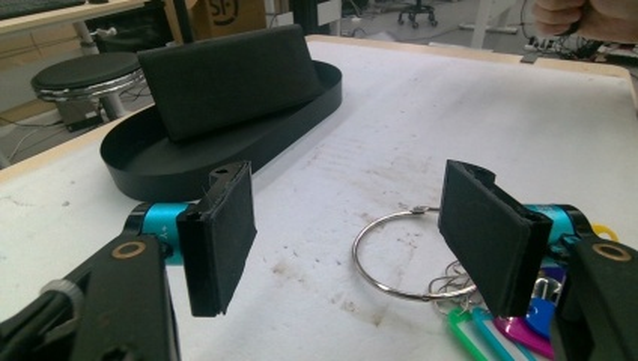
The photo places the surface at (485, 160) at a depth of 294 mm.
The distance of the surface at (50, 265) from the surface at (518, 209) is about 279 mm.
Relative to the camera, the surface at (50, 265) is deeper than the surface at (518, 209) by 148 mm.
